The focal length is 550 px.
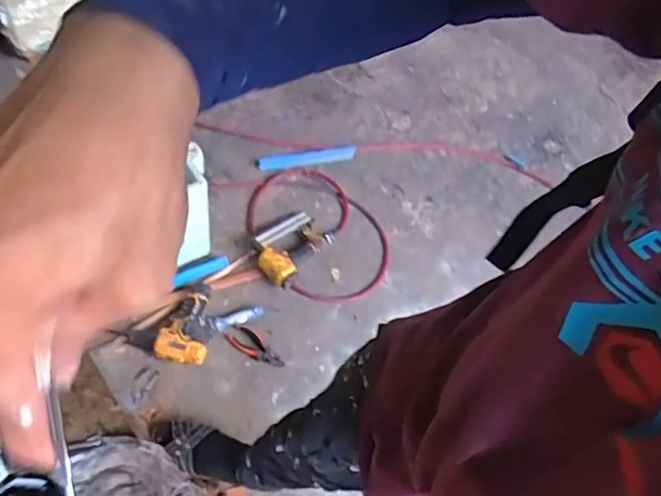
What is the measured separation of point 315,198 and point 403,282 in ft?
1.169

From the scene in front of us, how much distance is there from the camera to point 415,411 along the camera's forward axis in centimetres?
52.5

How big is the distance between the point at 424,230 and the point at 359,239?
0.196 metres

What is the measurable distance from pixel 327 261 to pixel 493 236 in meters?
0.490

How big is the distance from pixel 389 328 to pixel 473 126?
139.7 cm

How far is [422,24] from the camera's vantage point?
324 millimetres

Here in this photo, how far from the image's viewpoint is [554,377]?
30.7 cm

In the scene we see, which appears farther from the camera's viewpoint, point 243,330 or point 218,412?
point 243,330

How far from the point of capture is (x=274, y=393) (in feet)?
4.215

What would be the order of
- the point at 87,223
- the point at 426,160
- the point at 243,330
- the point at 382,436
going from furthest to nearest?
1. the point at 426,160
2. the point at 243,330
3. the point at 382,436
4. the point at 87,223

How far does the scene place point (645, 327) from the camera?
10.42 inches

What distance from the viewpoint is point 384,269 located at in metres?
1.519

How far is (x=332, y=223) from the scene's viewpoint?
5.366 ft

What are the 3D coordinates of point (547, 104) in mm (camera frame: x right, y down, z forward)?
(745, -495, 1974)

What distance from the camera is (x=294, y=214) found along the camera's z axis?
1.558 metres

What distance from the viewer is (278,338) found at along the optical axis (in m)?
1.359

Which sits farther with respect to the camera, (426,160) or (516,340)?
(426,160)

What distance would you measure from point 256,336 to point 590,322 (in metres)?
1.129

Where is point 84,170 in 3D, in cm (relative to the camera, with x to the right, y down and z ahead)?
(-7.4, -2.3, 16.1)

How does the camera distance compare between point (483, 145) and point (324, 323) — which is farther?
point (483, 145)

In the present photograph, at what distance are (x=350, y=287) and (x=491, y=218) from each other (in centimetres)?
49.0

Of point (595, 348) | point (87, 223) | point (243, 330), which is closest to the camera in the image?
point (87, 223)

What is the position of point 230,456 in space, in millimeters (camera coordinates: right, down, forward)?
(-213, 444, 1168)
